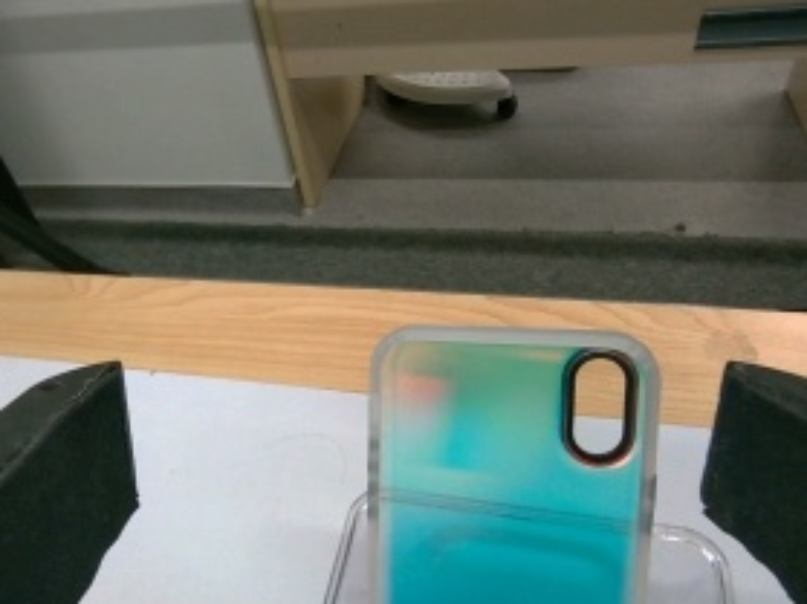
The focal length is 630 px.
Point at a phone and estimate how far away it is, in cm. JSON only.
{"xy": [513, 498], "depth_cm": 16.8}
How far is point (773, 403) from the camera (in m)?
0.08
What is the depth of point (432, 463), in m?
0.17
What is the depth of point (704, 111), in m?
1.63
